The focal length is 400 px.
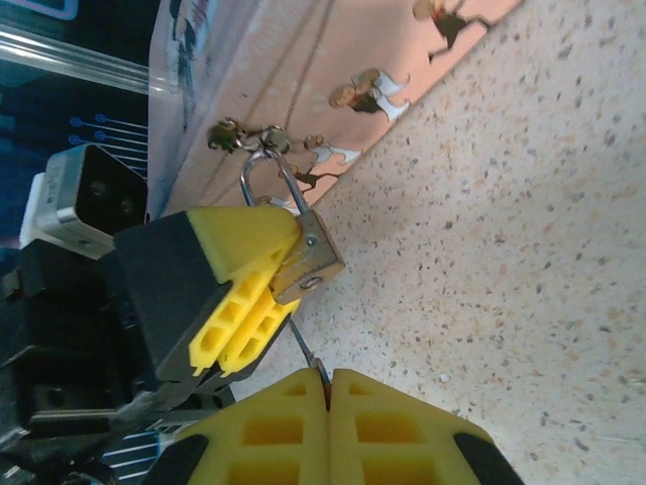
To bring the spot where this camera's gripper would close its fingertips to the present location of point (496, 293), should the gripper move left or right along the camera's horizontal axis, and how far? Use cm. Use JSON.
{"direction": "right", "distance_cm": 6.2}

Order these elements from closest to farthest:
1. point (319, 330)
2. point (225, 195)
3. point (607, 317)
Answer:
point (607, 317) → point (225, 195) → point (319, 330)

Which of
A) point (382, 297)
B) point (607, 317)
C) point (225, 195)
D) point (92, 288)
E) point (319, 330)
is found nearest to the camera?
point (607, 317)

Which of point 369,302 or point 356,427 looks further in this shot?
point 369,302

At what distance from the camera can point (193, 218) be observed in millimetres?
141

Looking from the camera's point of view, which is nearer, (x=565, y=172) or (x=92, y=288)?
(x=565, y=172)

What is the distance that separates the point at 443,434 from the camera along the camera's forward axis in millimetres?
63

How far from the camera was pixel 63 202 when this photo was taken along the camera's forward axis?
16.6 cm

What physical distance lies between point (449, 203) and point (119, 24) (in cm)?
76.2

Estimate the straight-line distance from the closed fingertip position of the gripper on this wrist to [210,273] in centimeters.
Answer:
6.0

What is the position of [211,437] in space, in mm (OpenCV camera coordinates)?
(-18, 31, 64)

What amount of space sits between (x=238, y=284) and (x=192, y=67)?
0.390ft

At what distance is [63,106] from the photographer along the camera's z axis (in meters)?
0.699

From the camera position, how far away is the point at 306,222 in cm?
15.4

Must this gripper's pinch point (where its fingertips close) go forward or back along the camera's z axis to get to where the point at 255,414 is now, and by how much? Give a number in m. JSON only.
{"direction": "back", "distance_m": 0.021}

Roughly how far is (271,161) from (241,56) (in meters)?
0.066

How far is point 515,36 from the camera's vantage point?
0.144 metres

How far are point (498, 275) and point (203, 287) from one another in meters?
0.104

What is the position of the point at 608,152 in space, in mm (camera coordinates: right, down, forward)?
(85, -28, 117)

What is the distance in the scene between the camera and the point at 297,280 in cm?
14.6

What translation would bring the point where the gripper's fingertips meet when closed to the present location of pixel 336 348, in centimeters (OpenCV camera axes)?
(0.6, 2.3, 13.1)

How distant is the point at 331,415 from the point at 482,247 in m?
0.104

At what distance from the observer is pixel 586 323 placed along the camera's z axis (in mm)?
119

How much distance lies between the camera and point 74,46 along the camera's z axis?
70.7 cm

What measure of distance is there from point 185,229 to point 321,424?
9.5cm

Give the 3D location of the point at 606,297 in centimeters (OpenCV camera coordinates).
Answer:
(8.3, 1.5, 11.5)
